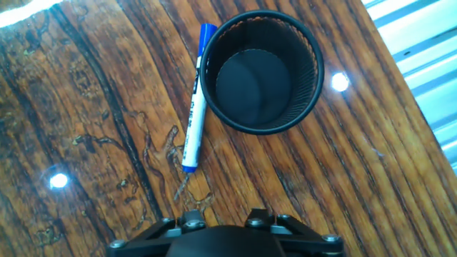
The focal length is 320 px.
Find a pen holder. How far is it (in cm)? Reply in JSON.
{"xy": [262, 64], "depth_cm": 32.5}
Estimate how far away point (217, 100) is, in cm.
30.3
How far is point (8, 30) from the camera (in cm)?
33.1
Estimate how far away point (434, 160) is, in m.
0.327
